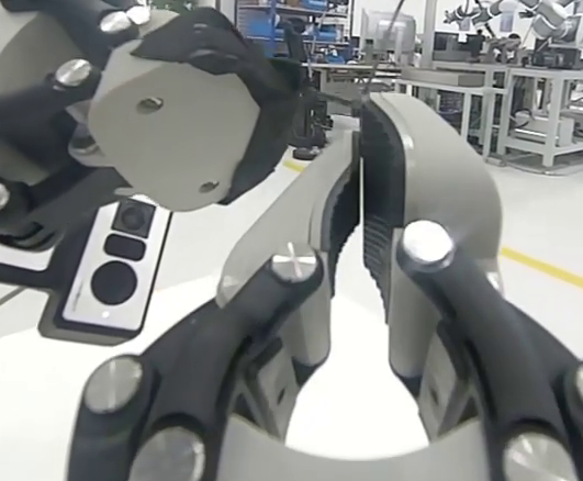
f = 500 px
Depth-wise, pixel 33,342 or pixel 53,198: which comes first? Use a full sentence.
Pixel 33,342 and pixel 53,198 differ in depth, and the closer of them is pixel 53,198.
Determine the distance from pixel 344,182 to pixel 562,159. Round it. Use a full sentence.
Taking depth into account, pixel 344,182 and pixel 562,159 are 450 cm apart.
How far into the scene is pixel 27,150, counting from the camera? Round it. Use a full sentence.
The depth of pixel 27,150 is 13 cm.
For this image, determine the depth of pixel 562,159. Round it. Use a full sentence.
Relative to the camera, pixel 562,159 sits at a depth of 390 cm.
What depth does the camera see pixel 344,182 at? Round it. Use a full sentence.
The camera's distance to pixel 344,182 comes out to 10 cm.
